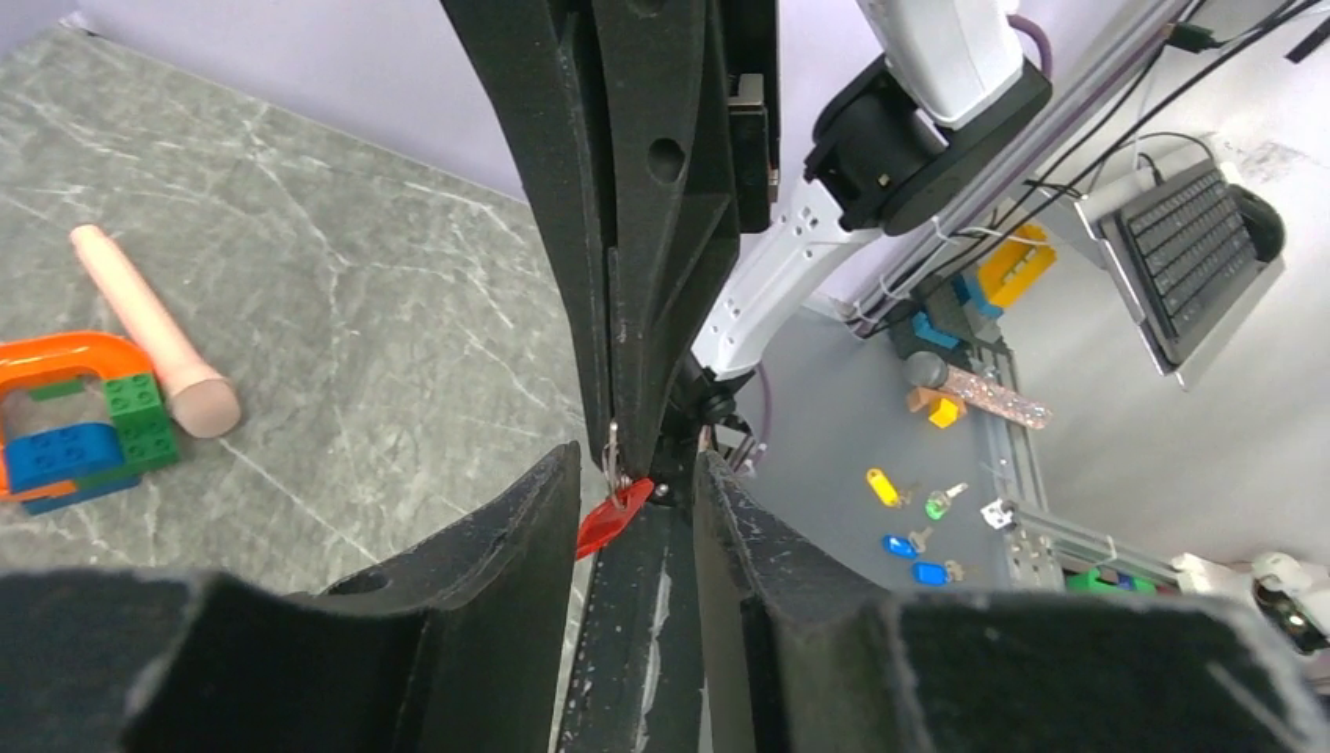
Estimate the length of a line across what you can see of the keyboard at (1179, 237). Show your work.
True size ≈ 13.9 cm
Endpoints: (1156, 189), (1218, 319)
Size in the image = √((1218 - 1156)² + (319 - 189)²) = 144 px
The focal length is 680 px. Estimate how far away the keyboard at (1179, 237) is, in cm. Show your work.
Depth = focal length · true size / size in the image = 680 · 13.9 / 144 = 65.6 cm
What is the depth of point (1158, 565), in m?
0.896
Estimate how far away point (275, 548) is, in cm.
53.6
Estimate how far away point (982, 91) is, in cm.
38.5
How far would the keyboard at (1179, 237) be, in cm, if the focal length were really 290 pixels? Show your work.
Depth = focal length · true size / size in the image = 290 · 13.9 / 144 = 28.0 cm
